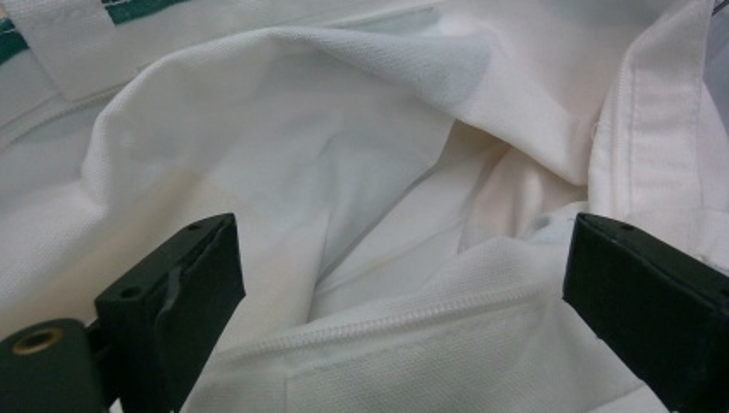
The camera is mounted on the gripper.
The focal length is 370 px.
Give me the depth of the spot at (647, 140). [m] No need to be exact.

From where the picture was taken, the spot at (647, 140) is about 0.17 meters away.

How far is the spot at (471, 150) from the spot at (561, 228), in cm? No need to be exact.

In the real scene, the spot at (471, 150) and the spot at (561, 228) are separated by 8 centimeters, point to point.

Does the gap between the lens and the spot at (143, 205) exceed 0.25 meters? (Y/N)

N

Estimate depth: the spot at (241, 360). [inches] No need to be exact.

Looking through the camera, the spot at (241, 360) is about 4 inches away.

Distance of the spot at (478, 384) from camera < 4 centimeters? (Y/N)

N

